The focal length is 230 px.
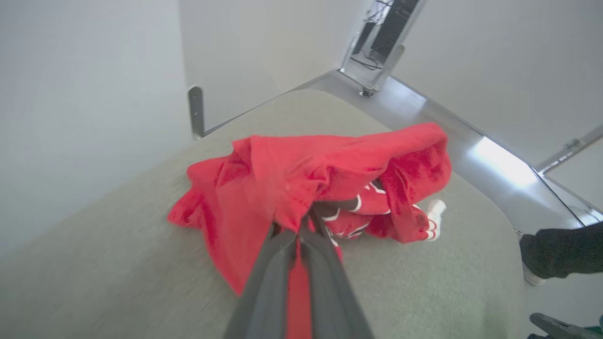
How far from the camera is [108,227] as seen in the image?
0.228m

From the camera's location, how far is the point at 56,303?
0.567 feet

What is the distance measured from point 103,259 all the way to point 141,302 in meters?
0.059

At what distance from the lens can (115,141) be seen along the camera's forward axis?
36.0 cm

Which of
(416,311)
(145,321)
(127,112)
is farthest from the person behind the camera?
(127,112)

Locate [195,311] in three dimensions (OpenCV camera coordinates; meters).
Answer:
(-0.089, 0.127, 0.192)

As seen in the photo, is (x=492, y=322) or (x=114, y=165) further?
(x=114, y=165)

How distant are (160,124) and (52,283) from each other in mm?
288

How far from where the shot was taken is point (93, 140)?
1.086ft

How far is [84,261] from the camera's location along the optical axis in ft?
0.661

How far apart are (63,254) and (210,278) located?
138 millimetres

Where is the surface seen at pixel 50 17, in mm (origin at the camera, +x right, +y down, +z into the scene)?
(-262, -152, 221)

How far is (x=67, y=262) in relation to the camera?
0.648ft

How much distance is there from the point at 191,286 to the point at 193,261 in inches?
0.94

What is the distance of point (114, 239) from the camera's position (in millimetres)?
220

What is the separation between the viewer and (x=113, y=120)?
1.112ft

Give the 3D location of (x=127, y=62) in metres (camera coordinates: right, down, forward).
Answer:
(-0.240, -0.138, 0.312)

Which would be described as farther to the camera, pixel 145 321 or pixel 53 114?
pixel 53 114

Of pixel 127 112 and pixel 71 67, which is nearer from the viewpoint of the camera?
pixel 71 67

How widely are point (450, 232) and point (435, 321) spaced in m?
0.147

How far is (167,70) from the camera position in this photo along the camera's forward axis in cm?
36.7

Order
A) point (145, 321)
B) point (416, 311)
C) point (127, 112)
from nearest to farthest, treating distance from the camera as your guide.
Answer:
point (145, 321), point (416, 311), point (127, 112)

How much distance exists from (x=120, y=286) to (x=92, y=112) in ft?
0.818
